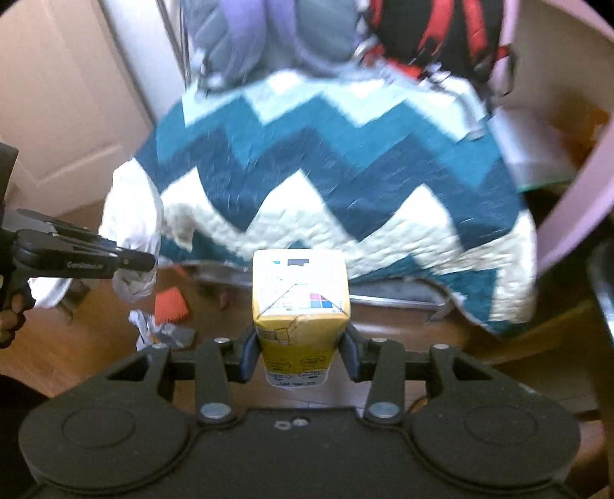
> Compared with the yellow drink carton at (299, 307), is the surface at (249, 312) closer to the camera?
No
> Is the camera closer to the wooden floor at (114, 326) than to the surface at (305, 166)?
No
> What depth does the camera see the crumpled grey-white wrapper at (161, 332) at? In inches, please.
The crumpled grey-white wrapper at (161, 332) sits about 24 in away.
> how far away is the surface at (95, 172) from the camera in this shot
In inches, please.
32 in.
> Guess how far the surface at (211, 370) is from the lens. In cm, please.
Looks like 7 cm.
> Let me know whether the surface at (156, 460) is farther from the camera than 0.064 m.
No
